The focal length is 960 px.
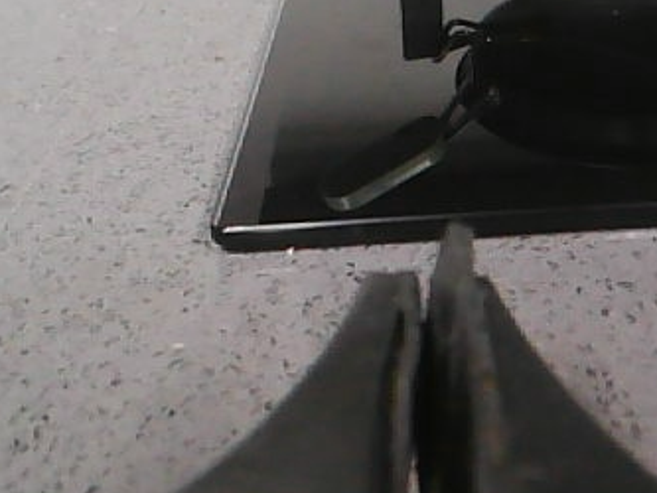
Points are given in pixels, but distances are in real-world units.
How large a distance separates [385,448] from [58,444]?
0.450 ft

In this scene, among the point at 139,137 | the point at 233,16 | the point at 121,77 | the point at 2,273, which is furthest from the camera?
the point at 233,16

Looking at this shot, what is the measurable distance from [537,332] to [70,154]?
161 mm

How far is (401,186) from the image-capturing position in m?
0.262

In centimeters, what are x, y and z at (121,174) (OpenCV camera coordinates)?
(-6.0, -2.1, 29.0)

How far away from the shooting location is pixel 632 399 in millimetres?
192

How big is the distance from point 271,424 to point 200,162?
212 millimetres

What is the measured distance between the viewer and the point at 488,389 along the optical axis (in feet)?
0.297

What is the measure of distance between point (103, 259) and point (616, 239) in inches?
5.06

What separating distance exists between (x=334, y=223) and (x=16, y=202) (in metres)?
0.094

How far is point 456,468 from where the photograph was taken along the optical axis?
9.3 cm

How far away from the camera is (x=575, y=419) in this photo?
8.6 cm

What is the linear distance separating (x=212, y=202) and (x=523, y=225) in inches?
3.40

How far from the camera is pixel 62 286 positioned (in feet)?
0.812

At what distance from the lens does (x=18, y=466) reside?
201 millimetres

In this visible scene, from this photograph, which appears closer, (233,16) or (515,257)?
(515,257)

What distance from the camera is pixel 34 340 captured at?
232 mm

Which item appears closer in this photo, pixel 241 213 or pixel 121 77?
pixel 241 213

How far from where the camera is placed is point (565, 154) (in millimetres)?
263

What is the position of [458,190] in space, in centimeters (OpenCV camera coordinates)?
(3.5, -1.5, 25.7)

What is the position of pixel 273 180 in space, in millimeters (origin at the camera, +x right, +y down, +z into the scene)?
(-15, -18, 272)

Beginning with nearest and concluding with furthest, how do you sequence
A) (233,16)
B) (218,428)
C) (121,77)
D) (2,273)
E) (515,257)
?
(218,428), (515,257), (2,273), (121,77), (233,16)

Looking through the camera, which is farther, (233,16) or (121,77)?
(233,16)
